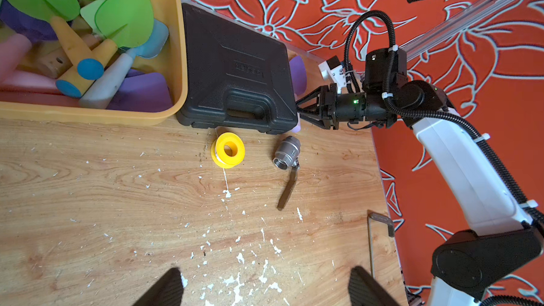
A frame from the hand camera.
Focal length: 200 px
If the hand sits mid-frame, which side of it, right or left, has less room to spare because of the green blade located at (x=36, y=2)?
left
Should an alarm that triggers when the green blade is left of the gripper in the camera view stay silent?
no
